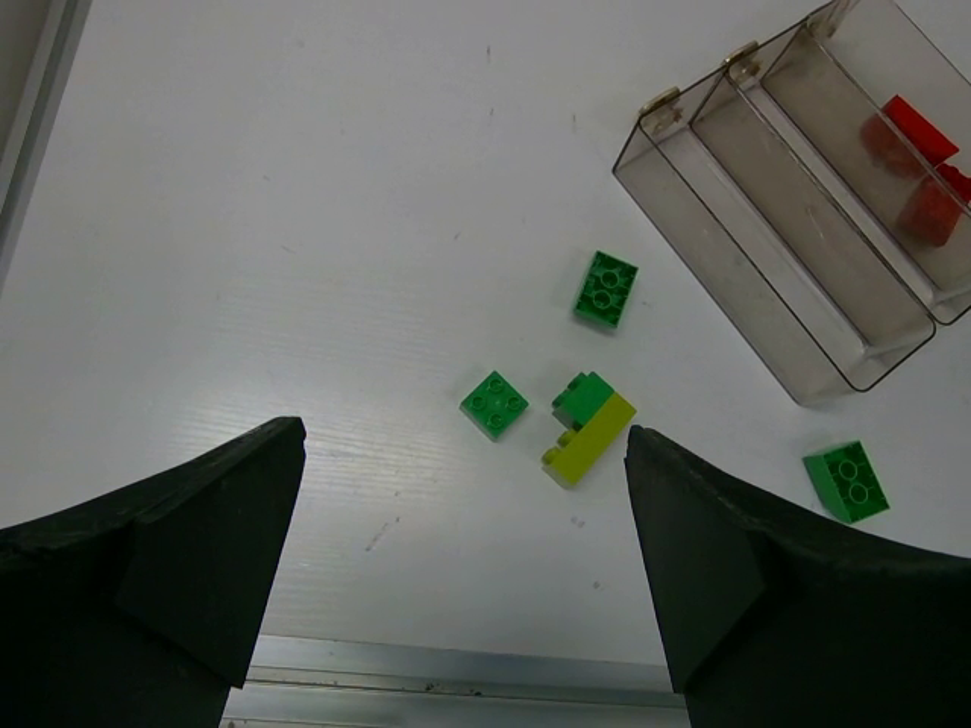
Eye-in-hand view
how wide would u say the green lego near 841,473 is
A rough figure will do. Reply in plain English.

About 0.04 meters across.

Estimate the real-world distance between the yellow-green lego near 568,461 and the green lego near 841,473. A rough figure will do. Reply in plain English.

0.18 meters or so.

